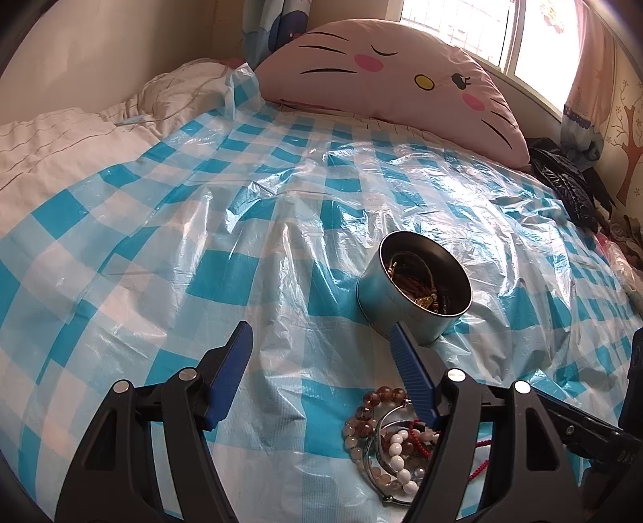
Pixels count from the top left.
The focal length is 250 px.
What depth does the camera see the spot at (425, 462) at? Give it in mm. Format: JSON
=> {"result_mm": 115}
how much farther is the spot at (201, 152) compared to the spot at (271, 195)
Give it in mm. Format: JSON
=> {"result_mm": 59}
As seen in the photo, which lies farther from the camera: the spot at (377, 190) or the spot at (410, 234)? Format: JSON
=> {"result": "spot at (377, 190)"}
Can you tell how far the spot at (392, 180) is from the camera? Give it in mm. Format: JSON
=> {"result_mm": 438}
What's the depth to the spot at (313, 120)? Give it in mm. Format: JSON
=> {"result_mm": 662}
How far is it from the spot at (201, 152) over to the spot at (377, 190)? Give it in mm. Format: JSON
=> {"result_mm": 309}
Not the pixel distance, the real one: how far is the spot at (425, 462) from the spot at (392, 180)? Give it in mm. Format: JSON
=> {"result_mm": 439}
